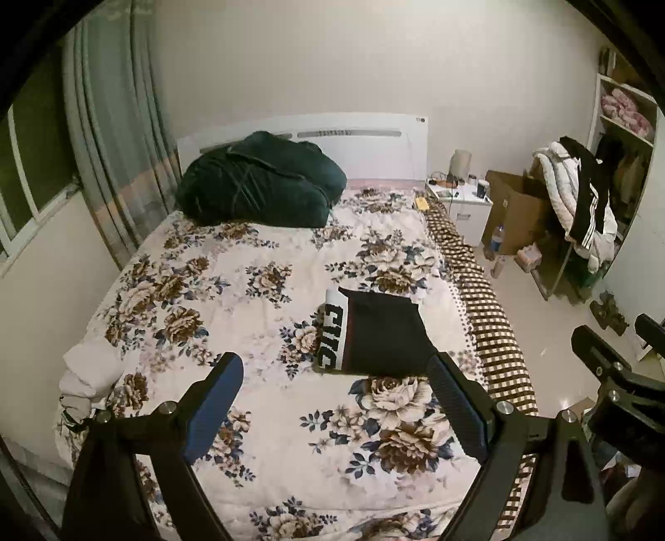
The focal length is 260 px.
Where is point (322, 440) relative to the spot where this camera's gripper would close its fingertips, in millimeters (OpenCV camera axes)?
(-27, 337, 390)

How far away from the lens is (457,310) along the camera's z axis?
2.501ft

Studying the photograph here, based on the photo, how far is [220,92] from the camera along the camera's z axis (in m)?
1.205

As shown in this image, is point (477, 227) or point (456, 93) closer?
point (456, 93)

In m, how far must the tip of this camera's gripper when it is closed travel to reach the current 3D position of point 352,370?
0.536

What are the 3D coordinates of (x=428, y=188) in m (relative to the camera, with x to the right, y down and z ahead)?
(0.596, -0.592, 1.473)

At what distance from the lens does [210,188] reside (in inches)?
43.50

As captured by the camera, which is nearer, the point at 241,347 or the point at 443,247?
the point at 241,347

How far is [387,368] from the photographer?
620 millimetres

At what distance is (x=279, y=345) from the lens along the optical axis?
71.0cm

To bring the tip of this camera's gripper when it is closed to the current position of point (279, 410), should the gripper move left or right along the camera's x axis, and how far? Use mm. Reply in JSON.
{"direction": "left", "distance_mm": 136}

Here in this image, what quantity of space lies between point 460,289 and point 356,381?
0.494 meters

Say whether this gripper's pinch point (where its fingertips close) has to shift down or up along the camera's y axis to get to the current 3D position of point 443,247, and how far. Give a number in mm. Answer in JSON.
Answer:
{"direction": "up", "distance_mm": 179}

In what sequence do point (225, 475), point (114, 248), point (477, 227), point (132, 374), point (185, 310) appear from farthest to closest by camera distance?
1. point (477, 227)
2. point (114, 248)
3. point (185, 310)
4. point (132, 374)
5. point (225, 475)

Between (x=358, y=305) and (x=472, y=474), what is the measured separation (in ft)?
1.846

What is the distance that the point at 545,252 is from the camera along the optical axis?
1.505 m

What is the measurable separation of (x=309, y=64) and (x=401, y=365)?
1.630 metres

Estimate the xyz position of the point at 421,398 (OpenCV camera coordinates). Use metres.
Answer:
(0.222, 0.295, 0.576)

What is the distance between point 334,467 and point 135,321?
85.8 cm

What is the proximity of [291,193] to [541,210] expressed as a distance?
1.707 m

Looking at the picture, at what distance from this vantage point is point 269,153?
1177 mm

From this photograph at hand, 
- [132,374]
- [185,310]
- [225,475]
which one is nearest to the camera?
[225,475]

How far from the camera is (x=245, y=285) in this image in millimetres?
878

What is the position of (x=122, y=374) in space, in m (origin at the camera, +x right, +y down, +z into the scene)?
(-0.715, 0.312, 0.602)

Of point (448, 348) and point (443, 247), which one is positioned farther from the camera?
point (443, 247)

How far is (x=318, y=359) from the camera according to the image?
0.651 meters

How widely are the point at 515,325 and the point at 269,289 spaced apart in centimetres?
144.1
